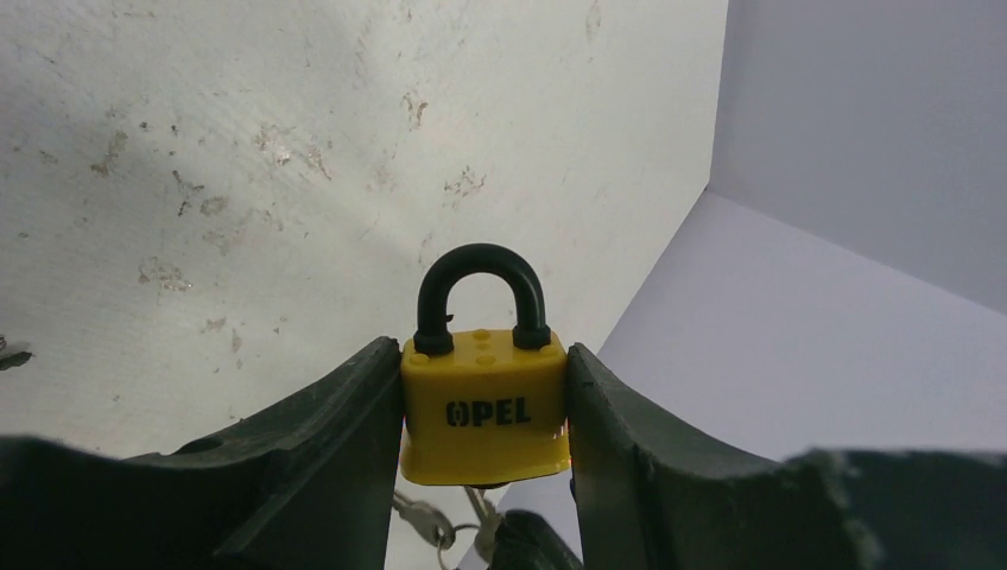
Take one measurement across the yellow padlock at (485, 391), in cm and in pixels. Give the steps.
Physical size: about 6.4 cm
Endpoints: (485, 244), (485, 486)
Size in the image = 486 - 244 = 242 px
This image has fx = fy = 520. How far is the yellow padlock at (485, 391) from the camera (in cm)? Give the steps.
Distance from the camera = focal length * physical size / size in the image = 520 * 6.4 / 242 = 13.8 cm
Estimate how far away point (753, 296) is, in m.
0.796
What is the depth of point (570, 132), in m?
0.388
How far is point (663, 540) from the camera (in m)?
0.058
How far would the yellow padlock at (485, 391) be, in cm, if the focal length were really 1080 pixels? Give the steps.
Distance from the camera = focal length * physical size / size in the image = 1080 * 6.4 / 242 = 28.6 cm
